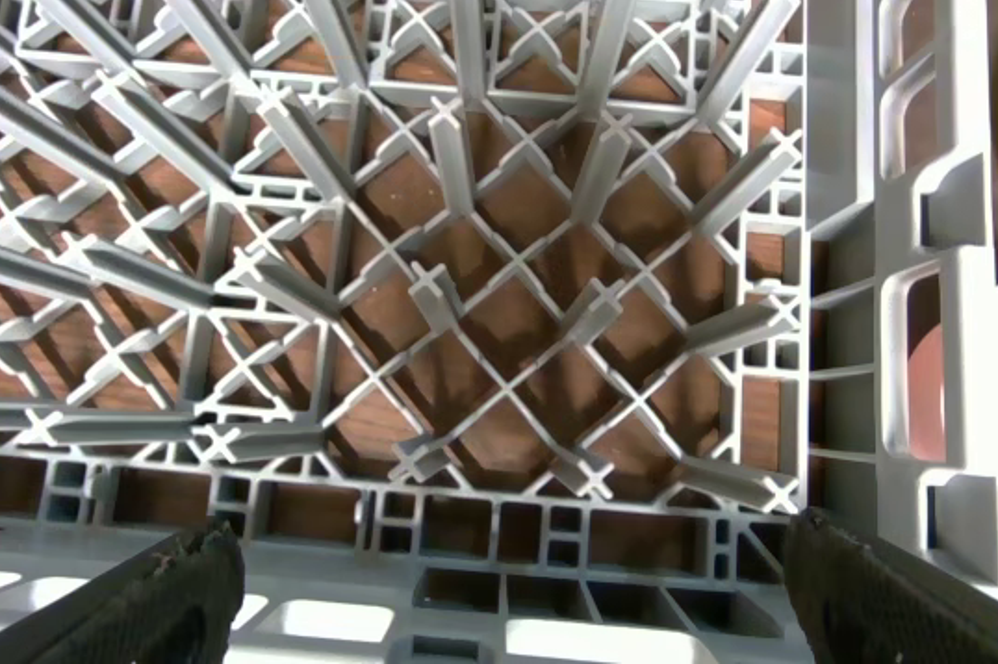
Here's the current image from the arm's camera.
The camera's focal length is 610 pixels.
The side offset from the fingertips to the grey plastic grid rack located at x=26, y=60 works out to 22.0 cm to the left.
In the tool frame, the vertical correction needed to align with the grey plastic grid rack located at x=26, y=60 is 6.3 cm up.
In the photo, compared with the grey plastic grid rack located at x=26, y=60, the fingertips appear lower.
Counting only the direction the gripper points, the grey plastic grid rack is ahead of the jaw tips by 22.9 cm.
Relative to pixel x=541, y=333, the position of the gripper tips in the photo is lower.
